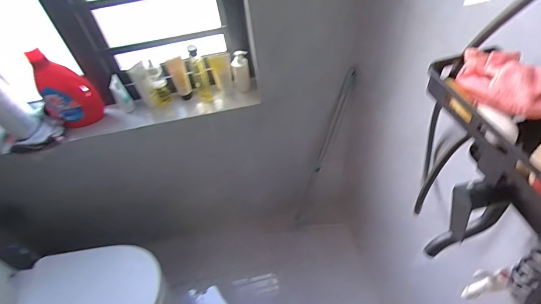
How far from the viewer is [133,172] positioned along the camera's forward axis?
142.6cm

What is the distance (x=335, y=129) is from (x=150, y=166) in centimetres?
79.7

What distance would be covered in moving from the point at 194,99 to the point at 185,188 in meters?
0.51

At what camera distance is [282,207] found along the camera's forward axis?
1.62 meters

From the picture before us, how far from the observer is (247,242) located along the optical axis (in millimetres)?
1691

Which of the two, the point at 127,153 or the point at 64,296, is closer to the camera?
the point at 64,296

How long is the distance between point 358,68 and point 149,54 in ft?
2.39

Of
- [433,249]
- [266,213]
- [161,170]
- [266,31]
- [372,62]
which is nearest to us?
[433,249]

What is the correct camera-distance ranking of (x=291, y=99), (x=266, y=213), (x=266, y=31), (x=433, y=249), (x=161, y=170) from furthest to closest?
(x=266, y=213) > (x=161, y=170) > (x=291, y=99) > (x=266, y=31) > (x=433, y=249)

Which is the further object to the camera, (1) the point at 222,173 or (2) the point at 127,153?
(1) the point at 222,173

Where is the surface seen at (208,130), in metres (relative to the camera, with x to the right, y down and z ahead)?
(-0.254, -0.089, 1.364)

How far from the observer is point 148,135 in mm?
1264

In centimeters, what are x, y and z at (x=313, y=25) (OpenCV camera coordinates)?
(14.4, -42.2, 111.3)

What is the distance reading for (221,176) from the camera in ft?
5.12

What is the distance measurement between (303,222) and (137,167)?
825mm

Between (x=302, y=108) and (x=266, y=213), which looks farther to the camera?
(x=266, y=213)

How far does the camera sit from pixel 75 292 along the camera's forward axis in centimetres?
112.7

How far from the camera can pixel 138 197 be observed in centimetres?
155.3

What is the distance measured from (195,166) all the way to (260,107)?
42.3 centimetres

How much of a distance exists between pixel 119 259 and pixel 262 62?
2.835 feet

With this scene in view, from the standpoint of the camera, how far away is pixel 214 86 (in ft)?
4.09

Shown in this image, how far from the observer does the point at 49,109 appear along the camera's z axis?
1075 millimetres

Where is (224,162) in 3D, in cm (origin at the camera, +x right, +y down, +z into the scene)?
(-20.9, 4.9, 152.0)
